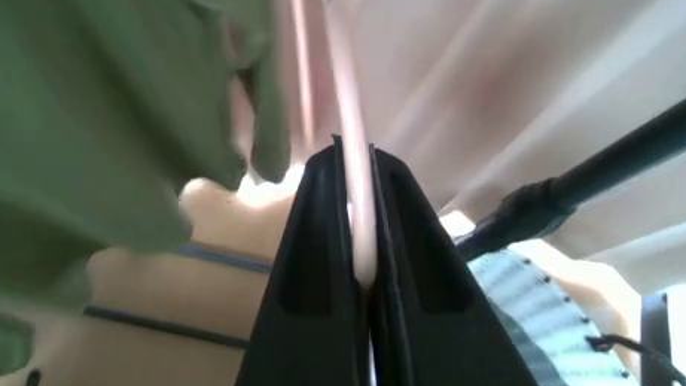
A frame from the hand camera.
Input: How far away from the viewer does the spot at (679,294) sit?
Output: 108.1 centimetres from the camera.
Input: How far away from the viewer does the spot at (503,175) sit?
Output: 86.4 centimetres from the camera.
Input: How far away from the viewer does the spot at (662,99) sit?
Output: 63.4 centimetres from the camera.
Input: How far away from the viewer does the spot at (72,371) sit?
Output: 85.2 centimetres from the camera.
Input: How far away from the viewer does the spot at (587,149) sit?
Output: 75.9 centimetres from the camera.
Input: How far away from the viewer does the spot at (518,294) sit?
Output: 72.8 centimetres from the camera.
